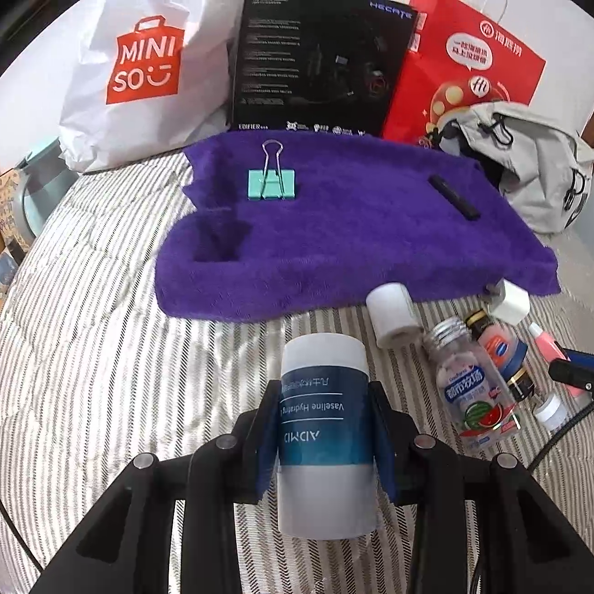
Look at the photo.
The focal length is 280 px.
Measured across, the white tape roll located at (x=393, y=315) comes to 2.6 cm.
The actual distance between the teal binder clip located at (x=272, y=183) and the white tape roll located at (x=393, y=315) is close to 15.9 cm.
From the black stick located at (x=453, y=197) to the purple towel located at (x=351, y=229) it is 15.7 cm.
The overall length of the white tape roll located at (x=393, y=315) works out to 3.9 cm.
